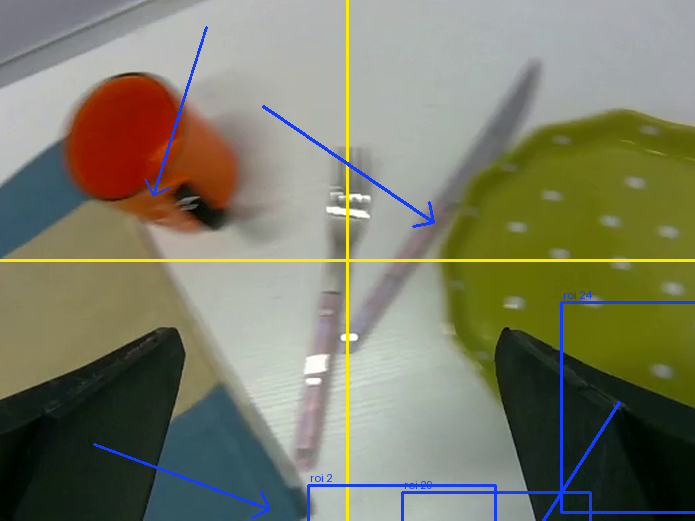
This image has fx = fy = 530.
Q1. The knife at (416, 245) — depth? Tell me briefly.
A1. The knife at (416, 245) appears at a camera distance of 35.2cm.

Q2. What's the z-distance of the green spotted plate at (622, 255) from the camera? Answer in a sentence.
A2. From where the picture was taken, the green spotted plate at (622, 255) is about 31.5cm away.

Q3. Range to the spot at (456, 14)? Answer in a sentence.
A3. Along the camera's viewing axis, the spot at (456, 14) is 38.7cm out.

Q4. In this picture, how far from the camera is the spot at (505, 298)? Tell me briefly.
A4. The spot at (505, 298) is at a depth of 32.7cm.

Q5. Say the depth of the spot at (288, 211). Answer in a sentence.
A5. Along the camera's viewing axis, the spot at (288, 211) is 38.0cm out.

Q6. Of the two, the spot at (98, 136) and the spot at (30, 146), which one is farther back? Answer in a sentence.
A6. For the spot at (98, 136) versus the spot at (30, 146), the deeper object is the spot at (30, 146).

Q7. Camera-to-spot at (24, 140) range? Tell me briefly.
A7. The spot at (24, 140) appears at a camera distance of 46.2cm.

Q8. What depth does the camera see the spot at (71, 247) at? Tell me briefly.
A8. The spot at (71, 247) appears at a camera distance of 41.8cm.

